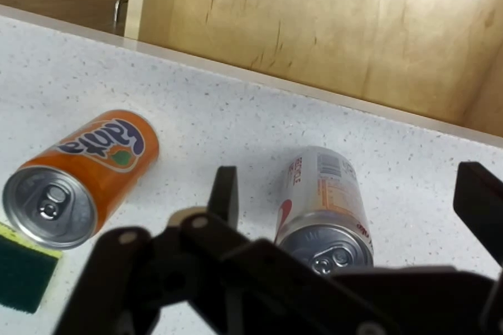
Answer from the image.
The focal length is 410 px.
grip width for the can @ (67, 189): 5.4 cm
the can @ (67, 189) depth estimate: 22.3 cm
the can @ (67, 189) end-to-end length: 11.0 cm
